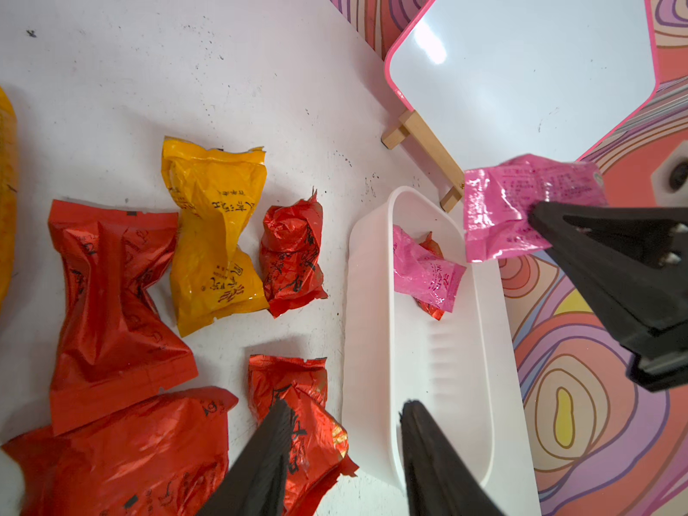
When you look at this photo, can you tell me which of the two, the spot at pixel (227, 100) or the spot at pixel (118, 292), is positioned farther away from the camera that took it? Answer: It would be the spot at pixel (227, 100).
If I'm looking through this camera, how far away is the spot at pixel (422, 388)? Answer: I'd estimate 32.8 cm.
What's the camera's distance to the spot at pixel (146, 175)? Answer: I'd say 18.2 cm.
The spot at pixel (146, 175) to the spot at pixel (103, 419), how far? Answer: Approximately 12.9 cm.
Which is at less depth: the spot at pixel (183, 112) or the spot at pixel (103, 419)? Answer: The spot at pixel (103, 419), it seems.
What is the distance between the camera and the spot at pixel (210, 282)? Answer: That's 15.5 cm.
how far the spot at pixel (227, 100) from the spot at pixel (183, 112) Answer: I get 4.3 cm.
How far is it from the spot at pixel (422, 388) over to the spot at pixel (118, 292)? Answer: About 30.0 cm apart.
